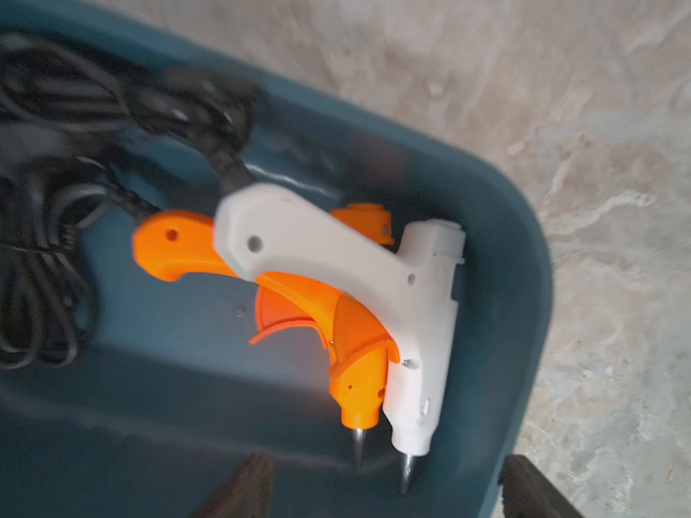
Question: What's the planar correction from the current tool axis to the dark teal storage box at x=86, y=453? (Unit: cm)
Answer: left 14.3 cm, down 4.7 cm

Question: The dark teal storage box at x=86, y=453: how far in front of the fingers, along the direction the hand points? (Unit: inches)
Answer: 1.5 in

